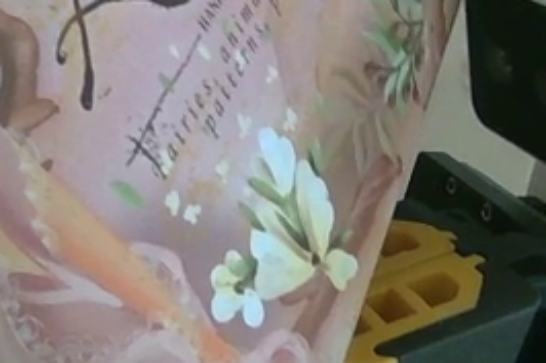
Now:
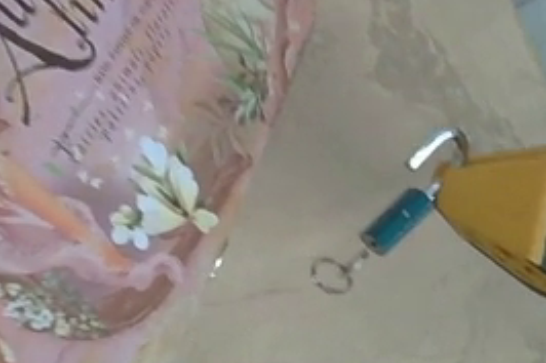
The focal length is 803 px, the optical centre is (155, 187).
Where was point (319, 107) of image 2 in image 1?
out of view
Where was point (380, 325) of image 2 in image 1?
hidden
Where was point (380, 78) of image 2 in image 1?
out of view
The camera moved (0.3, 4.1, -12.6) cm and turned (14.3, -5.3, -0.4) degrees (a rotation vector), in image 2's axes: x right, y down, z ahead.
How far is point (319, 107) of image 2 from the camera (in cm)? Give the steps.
Same point in image 1: out of view, so can't triangulate
Depth by eye ≈ 43.2 cm
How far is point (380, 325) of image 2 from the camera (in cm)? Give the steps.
Same point in image 1: hidden, so can't triangulate
Depth by eye ≈ 40.6 cm
